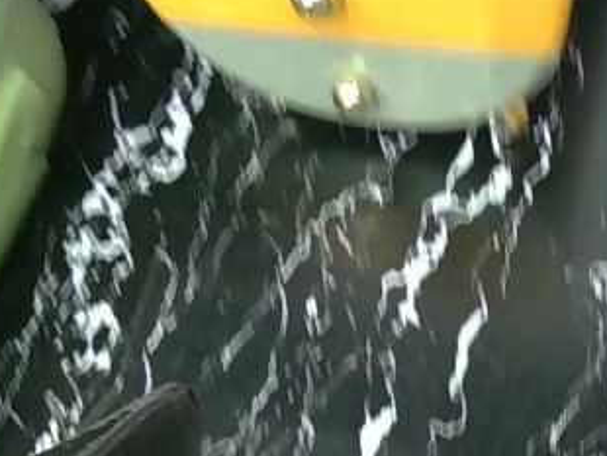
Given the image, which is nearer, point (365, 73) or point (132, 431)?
point (132, 431)

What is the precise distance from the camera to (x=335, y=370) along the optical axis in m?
0.424

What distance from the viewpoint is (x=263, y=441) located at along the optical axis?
1.370 feet

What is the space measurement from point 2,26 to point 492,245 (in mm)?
306

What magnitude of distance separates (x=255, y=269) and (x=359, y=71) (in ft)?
0.439

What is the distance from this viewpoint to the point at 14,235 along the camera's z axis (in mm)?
540

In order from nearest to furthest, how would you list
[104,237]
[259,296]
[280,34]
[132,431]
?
[132,431] → [280,34] → [259,296] → [104,237]

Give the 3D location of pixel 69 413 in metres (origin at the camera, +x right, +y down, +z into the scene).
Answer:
(-0.136, 0.110, 0.464)

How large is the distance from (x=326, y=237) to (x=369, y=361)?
0.084m

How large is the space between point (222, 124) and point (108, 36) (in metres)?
0.133

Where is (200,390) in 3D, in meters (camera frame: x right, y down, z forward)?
(-0.058, 0.093, 0.444)

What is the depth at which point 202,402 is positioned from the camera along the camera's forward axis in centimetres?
44.0

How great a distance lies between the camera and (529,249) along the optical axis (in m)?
0.421

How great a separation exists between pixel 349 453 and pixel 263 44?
0.726 ft

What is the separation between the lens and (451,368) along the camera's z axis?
0.403m

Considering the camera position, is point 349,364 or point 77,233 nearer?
point 349,364

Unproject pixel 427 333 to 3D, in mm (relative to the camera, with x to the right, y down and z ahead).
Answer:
(69, 58, 417)

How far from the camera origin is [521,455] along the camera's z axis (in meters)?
0.370

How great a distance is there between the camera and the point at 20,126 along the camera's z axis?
1.588 feet

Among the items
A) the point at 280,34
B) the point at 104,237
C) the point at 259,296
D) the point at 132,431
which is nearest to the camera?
the point at 132,431

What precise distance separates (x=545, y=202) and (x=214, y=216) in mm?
205

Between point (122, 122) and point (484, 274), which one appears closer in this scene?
point (484, 274)

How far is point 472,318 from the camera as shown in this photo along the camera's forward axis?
16.24 inches
